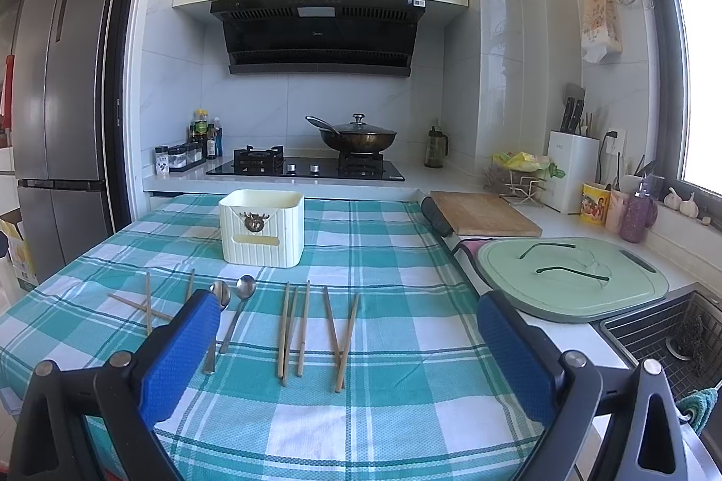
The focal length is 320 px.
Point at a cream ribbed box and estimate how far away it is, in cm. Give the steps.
Location: (262, 224)
Edge pixels: (220, 228), (304, 228)
Size in the image = 304 − 220 = 84 px
Physical size ≈ 16.8 cm
Distance from the camera = focal length × physical size ÷ size in the image = 320 × 16.8 ÷ 84 = 64.0 cm
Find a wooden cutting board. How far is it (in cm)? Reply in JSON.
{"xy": [474, 214], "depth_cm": 72.5}
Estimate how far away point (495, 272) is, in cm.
45.7
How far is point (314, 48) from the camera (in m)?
1.341
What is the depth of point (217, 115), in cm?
155.0
